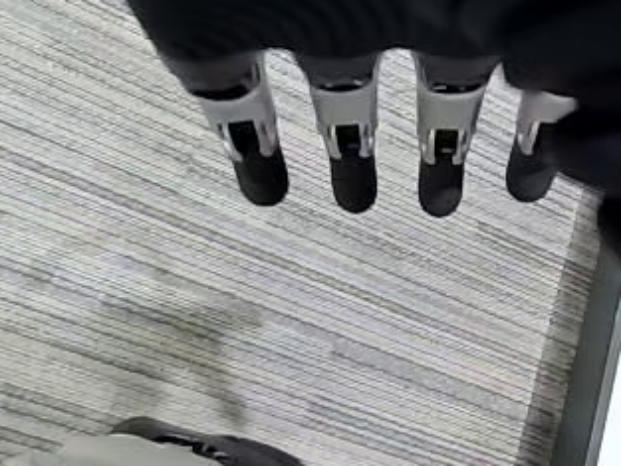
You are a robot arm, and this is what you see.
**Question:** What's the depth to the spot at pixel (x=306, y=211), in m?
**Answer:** I'd estimate 0.637 meters.

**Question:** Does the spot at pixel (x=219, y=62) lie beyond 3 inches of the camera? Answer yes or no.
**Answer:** yes

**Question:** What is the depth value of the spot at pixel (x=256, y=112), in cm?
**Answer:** 15.8 centimeters or so.

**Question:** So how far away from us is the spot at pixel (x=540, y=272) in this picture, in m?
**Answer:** It's roughly 0.663 meters from the lens.

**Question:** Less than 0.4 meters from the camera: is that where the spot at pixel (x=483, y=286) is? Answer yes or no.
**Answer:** no

